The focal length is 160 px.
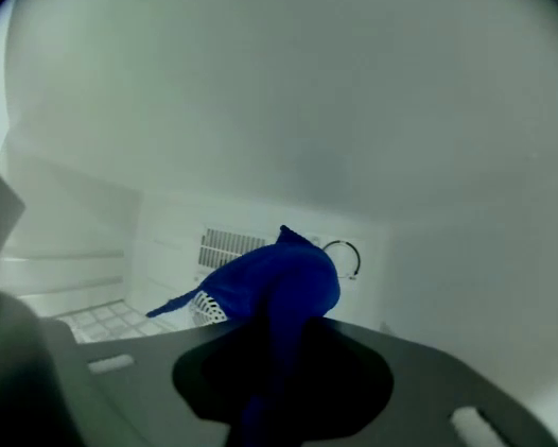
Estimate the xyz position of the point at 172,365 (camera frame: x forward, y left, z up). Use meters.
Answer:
(0.036, 0.036, -0.046)

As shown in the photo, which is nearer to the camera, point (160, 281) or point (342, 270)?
point (342, 270)

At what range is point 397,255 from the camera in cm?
12.8

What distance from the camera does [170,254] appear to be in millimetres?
192

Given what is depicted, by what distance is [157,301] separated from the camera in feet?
0.606

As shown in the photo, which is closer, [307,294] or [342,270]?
[307,294]

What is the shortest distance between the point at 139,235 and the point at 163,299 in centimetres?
10.4

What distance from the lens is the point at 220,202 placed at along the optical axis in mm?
185

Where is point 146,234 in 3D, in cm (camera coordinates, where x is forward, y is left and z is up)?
(20.1, 19.5, -1.2)

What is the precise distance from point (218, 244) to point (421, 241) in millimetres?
203

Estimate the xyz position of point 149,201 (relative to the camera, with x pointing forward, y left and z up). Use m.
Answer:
(0.206, 0.195, 0.036)

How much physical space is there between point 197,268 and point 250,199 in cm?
10.9

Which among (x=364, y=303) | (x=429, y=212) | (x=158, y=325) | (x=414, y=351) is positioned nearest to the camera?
(x=414, y=351)

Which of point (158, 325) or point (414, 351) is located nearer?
point (414, 351)

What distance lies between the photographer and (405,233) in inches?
4.63

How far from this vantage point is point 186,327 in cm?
17.2

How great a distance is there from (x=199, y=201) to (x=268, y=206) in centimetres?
9.0

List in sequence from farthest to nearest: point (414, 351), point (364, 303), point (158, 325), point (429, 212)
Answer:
point (158, 325)
point (364, 303)
point (429, 212)
point (414, 351)

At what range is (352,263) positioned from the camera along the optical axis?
0.156 m

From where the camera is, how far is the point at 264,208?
0.176 meters

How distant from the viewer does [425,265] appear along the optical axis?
0.088m

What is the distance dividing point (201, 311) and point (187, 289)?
0.113 feet

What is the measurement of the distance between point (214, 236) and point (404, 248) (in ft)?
0.659
